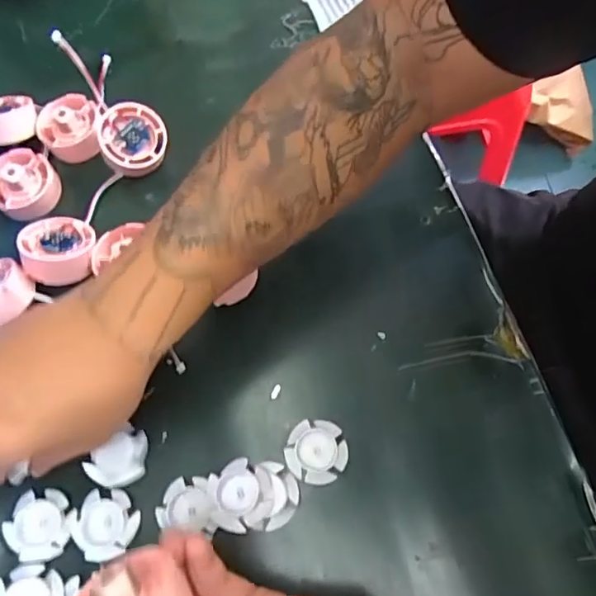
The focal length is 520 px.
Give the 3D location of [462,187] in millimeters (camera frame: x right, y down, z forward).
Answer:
(167, -112, 527)

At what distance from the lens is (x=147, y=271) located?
0.901 ft

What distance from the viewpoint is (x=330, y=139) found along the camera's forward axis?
29.6 centimetres

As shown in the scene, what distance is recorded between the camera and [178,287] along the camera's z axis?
0.283 metres

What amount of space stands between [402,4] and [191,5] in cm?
34.4

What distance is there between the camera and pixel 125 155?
17.01 inches

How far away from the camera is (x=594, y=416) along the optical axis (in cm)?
42.6

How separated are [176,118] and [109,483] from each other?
30.8 centimetres

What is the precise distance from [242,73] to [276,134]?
244 millimetres

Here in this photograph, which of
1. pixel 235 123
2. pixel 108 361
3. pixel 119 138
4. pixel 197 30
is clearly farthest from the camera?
pixel 197 30

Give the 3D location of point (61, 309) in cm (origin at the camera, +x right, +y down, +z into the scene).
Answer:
(-12.8, 0.6, 28.2)

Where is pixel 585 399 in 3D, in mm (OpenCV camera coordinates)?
(239, 84, 433)

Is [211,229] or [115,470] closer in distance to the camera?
[211,229]

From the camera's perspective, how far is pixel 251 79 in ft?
1.611

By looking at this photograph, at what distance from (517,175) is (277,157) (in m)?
1.149

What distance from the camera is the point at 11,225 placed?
45.7cm

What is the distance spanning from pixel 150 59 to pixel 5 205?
0.205m

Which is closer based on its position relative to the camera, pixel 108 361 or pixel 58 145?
pixel 108 361

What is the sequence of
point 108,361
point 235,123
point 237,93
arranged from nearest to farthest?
1. point 108,361
2. point 235,123
3. point 237,93

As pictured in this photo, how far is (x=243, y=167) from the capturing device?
289mm

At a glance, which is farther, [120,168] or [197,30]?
[197,30]

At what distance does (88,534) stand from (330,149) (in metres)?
0.282

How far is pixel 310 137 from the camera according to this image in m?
0.292
